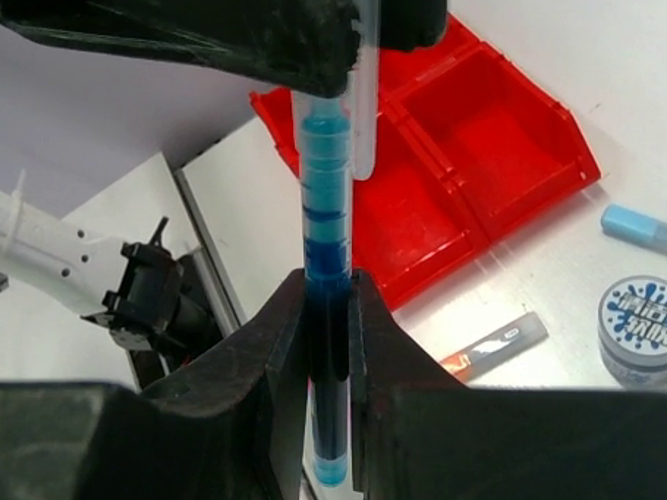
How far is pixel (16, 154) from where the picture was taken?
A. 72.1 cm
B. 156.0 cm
A.
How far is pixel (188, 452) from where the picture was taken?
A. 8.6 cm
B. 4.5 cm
B.
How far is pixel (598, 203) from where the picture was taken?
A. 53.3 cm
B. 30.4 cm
A.
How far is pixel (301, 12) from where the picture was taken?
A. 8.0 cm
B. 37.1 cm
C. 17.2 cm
A.
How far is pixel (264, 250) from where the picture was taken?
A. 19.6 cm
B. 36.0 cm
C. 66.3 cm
C.
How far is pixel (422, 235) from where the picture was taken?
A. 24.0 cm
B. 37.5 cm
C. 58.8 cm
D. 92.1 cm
C.
